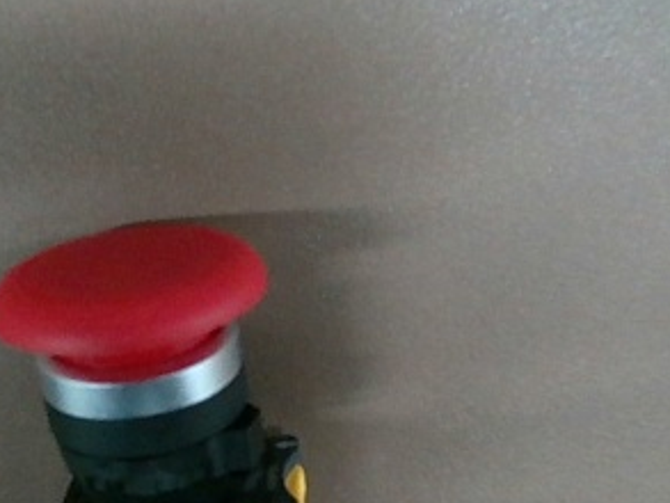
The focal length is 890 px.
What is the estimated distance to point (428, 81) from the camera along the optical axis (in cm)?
13.6

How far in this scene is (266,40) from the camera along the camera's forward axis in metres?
0.133

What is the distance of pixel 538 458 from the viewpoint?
0.154 meters

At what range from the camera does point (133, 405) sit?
118 mm

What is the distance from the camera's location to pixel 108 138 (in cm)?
13.6

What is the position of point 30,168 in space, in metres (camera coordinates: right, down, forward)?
(-0.048, -0.013, 0.137)

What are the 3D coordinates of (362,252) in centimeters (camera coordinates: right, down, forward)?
(0.4, 0.0, 14.3)

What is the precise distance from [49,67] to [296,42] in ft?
0.123

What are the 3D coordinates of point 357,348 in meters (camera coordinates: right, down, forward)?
(0.004, 0.016, 0.147)

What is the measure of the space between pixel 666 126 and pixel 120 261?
85mm

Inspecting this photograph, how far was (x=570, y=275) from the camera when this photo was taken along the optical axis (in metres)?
0.145

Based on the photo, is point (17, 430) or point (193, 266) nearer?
point (193, 266)

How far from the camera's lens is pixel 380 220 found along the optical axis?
0.464ft

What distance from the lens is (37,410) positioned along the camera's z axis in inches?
5.83

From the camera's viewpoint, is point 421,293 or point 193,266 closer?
point 193,266

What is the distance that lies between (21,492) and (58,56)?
0.076 m

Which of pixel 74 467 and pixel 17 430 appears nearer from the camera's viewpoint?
pixel 74 467

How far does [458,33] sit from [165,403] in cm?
6.9

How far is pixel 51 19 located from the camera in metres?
0.131

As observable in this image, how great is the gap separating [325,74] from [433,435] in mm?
63

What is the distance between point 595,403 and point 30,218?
0.323 feet
